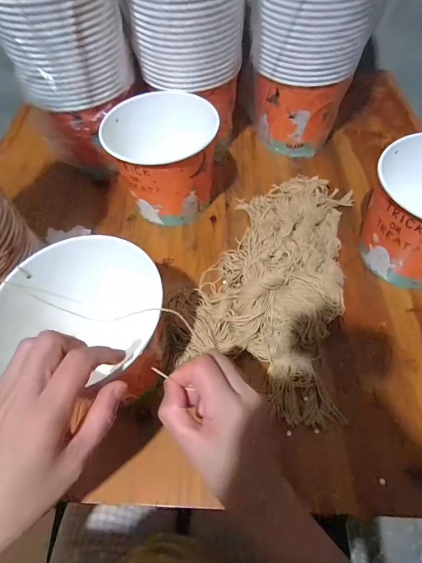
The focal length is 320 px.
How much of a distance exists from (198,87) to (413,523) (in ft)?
3.682

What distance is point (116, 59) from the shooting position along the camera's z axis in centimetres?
46.1

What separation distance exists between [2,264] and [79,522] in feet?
1.213

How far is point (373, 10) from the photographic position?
423 mm

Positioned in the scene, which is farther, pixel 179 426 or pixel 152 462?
pixel 152 462

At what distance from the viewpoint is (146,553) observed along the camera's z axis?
42.0cm

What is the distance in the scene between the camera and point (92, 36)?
16.63 inches

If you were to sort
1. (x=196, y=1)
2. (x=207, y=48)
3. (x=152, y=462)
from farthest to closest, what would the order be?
(x=207, y=48) → (x=196, y=1) → (x=152, y=462)

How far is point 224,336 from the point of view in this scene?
1.236 ft

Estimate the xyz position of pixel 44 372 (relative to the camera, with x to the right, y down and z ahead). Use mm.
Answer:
(-110, 60, 213)

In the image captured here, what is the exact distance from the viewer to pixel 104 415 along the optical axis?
0.228 meters

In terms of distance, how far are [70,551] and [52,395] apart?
36.9cm

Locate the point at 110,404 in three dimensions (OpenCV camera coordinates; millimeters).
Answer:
(-72, 88, 233)

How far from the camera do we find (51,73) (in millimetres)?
424

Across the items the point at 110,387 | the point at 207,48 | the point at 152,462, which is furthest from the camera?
the point at 207,48

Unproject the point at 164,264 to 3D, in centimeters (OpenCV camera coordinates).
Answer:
(-7.0, -2.5, 48.6)

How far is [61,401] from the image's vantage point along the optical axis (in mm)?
205

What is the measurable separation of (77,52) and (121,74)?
69 mm

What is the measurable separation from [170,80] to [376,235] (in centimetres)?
37.8

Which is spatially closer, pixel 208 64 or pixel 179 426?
pixel 179 426

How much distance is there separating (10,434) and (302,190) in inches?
18.39

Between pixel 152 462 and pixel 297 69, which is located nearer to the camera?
pixel 152 462

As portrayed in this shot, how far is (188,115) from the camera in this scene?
0.468m
